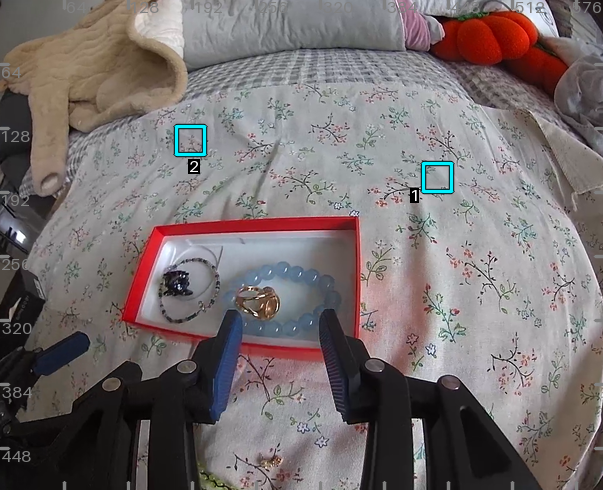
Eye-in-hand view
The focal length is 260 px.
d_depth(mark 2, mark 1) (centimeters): 12.6
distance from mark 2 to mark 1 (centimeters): 39.0
